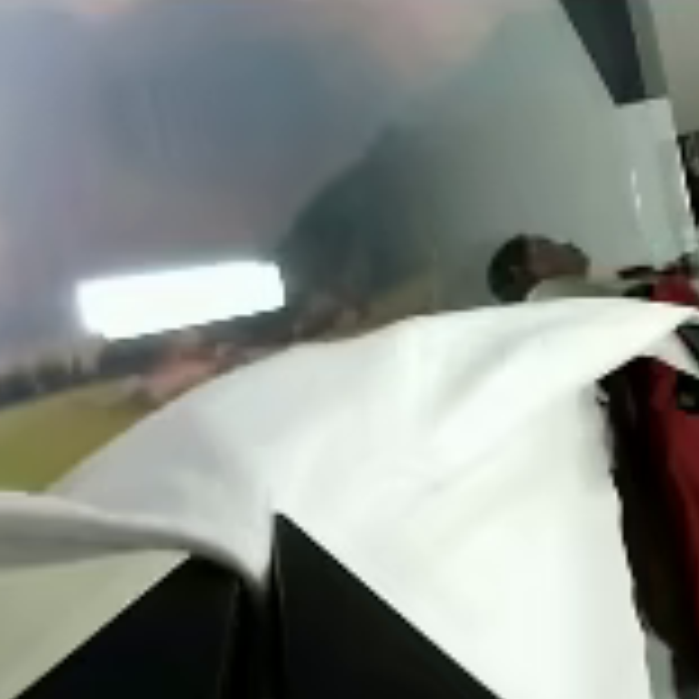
Does the gap between the lens and the surface at column 399, row 124 exceed 40 in? Return a boolean.
false

Roughly how far is the surface at column 178, row 146 from the surface at column 399, row 124 in the actual scene, in inches? Leave out the unit.
7.8

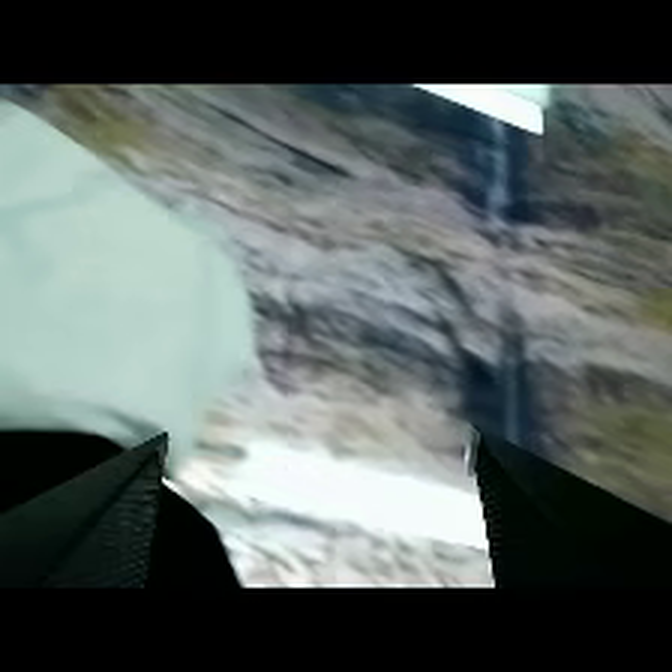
Does the gap between the lens and the surface at column 619, row 346 exceed 30 in? Return a boolean.
false

Roughly how far is the surface at column 379, row 469 from the surface at column 550, row 325 in the actual scene, in inches? Leave out the unit.
6.8

